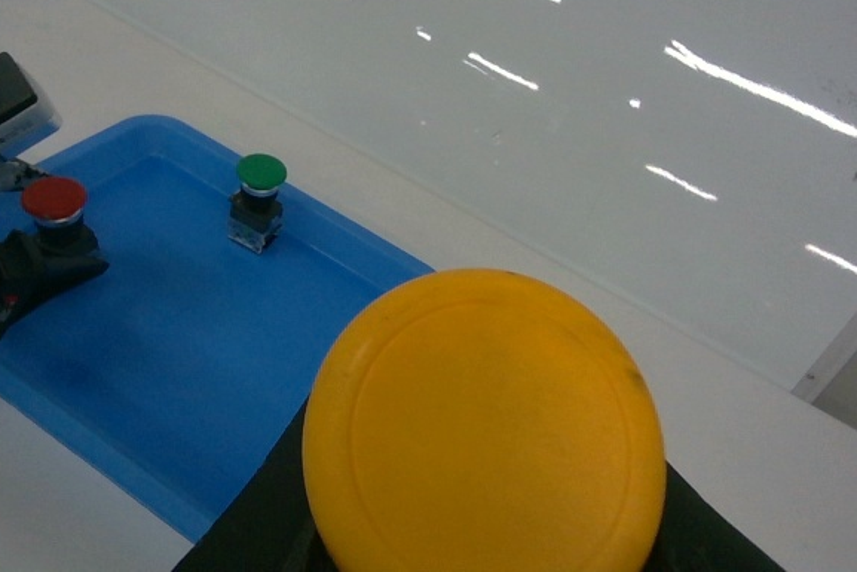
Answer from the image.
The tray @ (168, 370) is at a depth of 38.8 cm.
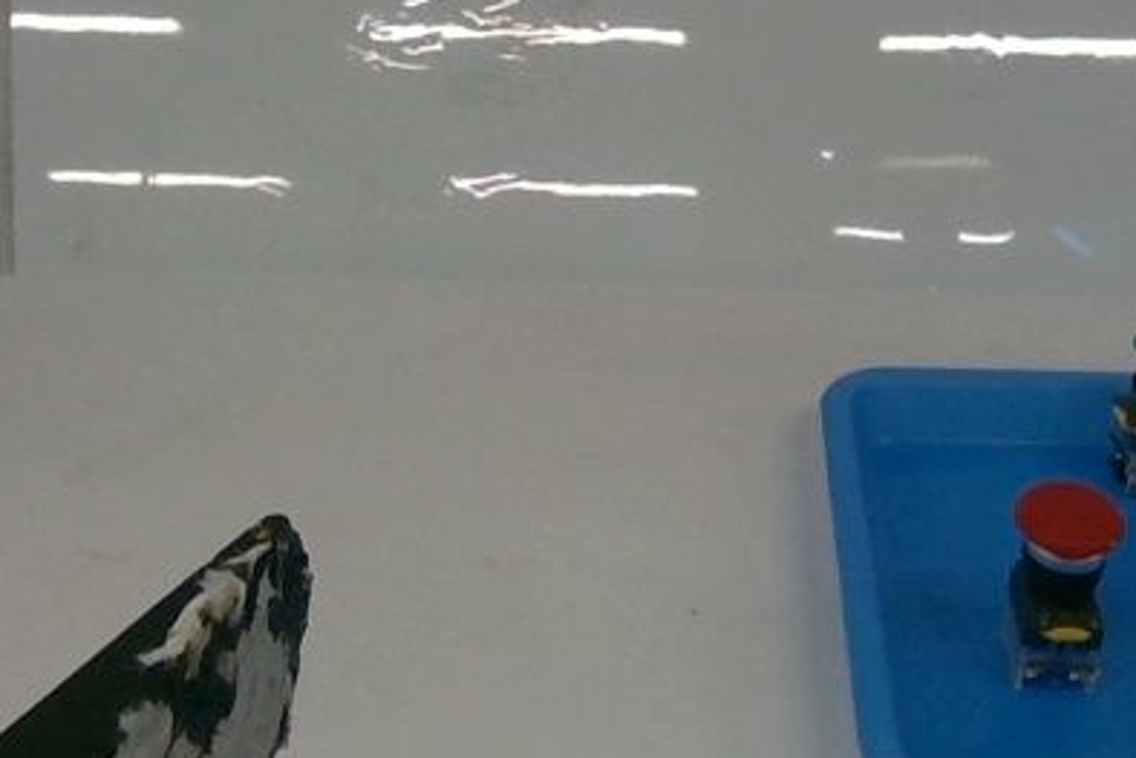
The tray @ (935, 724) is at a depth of 41.8 cm.
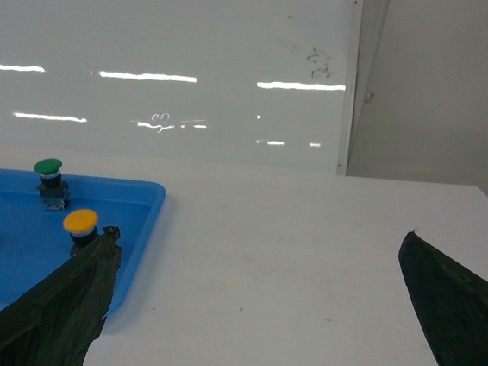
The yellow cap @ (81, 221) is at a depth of 40.2 cm.
